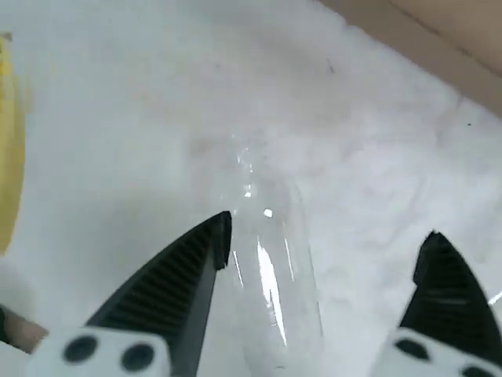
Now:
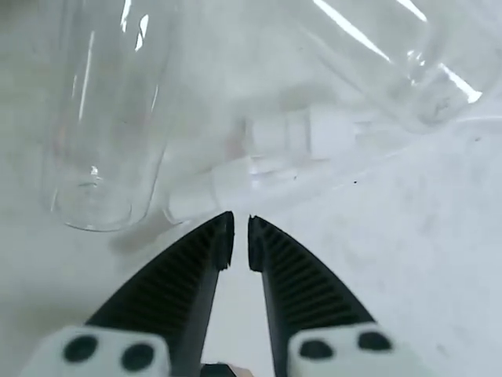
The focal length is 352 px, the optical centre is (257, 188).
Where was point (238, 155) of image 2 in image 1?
out of view
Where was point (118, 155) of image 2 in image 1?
hidden
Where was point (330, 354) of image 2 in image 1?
on the gripper
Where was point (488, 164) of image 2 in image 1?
out of view
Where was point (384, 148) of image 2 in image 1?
out of view
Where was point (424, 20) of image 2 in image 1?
out of view
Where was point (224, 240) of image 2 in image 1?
on the gripper
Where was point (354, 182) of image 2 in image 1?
out of view
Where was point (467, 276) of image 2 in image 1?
out of view
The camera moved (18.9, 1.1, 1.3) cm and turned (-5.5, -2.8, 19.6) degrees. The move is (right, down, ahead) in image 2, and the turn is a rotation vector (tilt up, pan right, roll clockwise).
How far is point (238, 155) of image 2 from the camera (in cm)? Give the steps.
Match in image 1: out of view, so can't triangulate
Depth: about 16.2 cm
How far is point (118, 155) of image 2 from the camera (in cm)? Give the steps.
Match in image 1: hidden, so can't triangulate
Depth: about 16.2 cm
